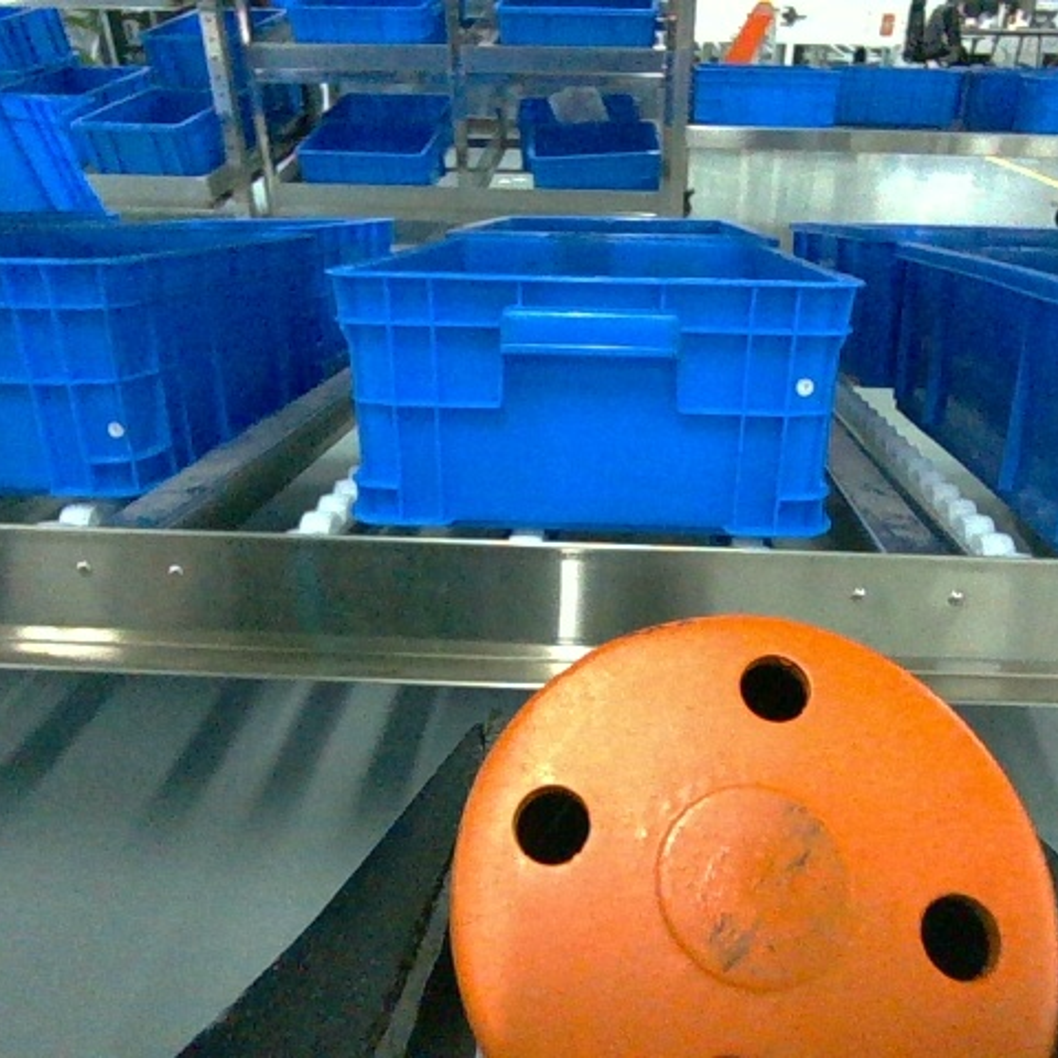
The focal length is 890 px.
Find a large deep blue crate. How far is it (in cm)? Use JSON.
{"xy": [552, 380], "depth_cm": 53.6}
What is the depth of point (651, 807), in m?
0.066
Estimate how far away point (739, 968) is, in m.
0.063
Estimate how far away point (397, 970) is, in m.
0.064
